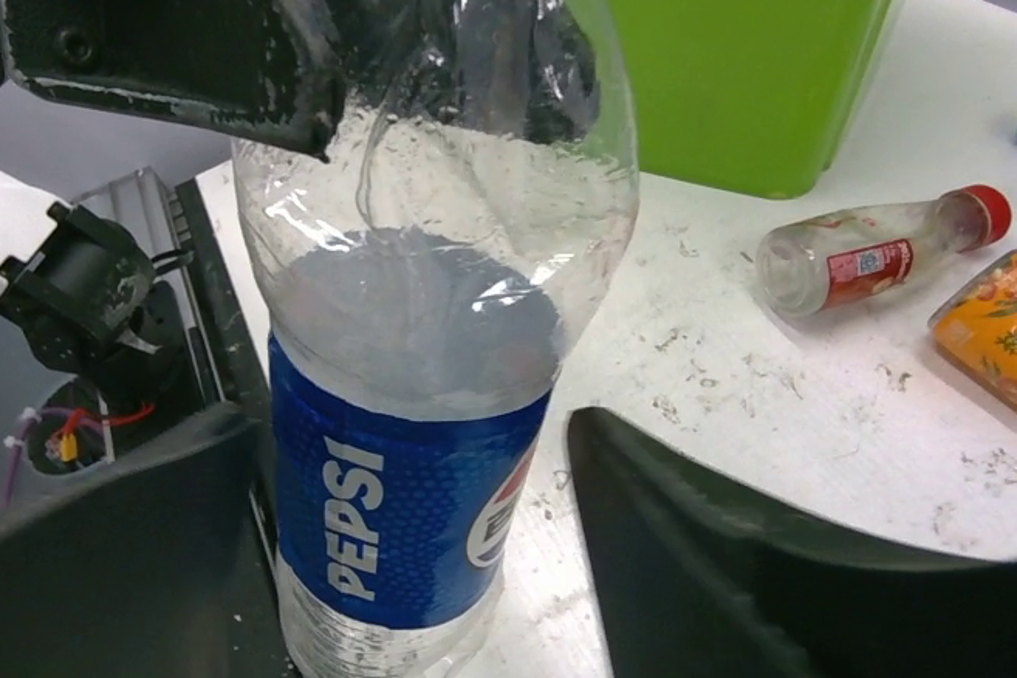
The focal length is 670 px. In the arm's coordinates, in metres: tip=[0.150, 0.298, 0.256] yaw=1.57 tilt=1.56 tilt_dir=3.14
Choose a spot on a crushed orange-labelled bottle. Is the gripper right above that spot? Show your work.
Crushed orange-labelled bottle: at (1010, 325)
Where the gripper would land: (410, 418)
Gap right in the picture: about 0.272 m
Gap up in the picture: about 0.142 m
Picture right, in the arm's axes = (cos(yaw), sin(yaw)) = (cos(1.57), sin(1.57)) = (0.001, 1.000)
Picture up, in the arm's axes = (-sin(yaw), cos(yaw)) = (-1.000, 0.001)
Move = gap right * picture right + gap up * picture up = 0.272 * (0.001, 1.000) + 0.142 * (-1.000, 0.001) = (-0.142, 0.272) m
New position = tip + move = (0.150, 0.298) + (-0.142, 0.272) = (0.008, 0.570) m
Length of the move = sqrt((-0.142)^2 + 0.272^2) = 0.307 m
Lined up (within 0.02 m)? 0.307 >= 0.02, so no
